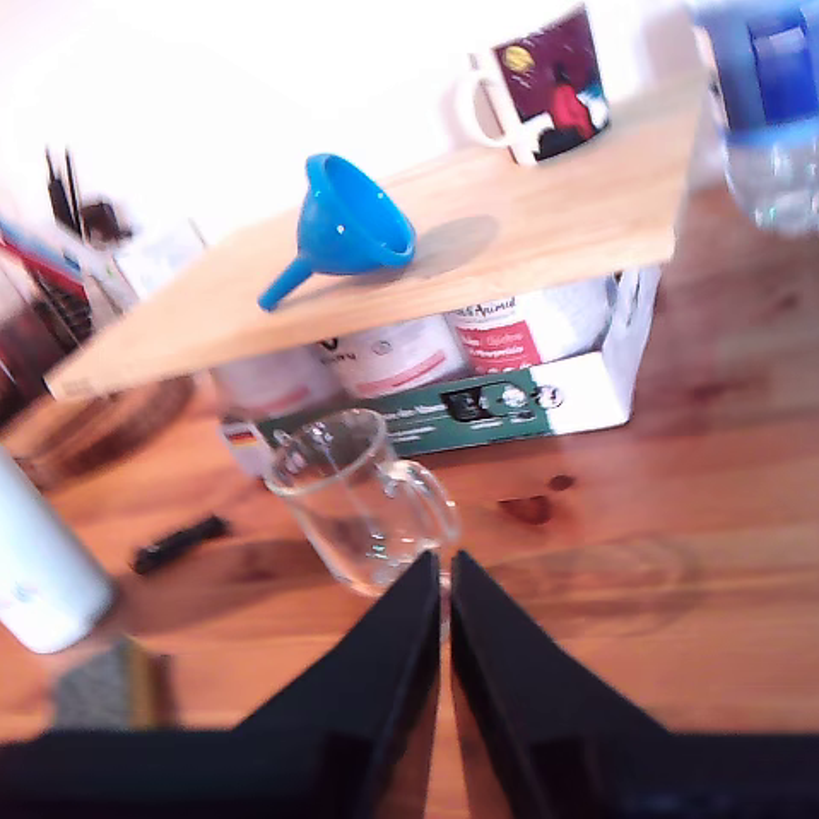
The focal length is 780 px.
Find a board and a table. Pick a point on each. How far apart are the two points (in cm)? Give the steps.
Board: pixel (558, 211), depth ≈ 43.7 cm
Table: pixel (761, 477), depth ≈ 40.0 cm
Gap in the image plane ≈ 17.6 cm
Depth gap = 43.7 - 40.0 = 3.7 cm
Straight-line distance = √(gap in the image plane² + depth gap²) = √(17.6² + 3.7²) = 18.0 cm
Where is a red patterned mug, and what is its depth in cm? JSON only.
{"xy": [539, 82], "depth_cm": 49.5}
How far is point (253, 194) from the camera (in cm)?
91.3
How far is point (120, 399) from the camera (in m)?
0.83
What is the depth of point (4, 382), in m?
1.02
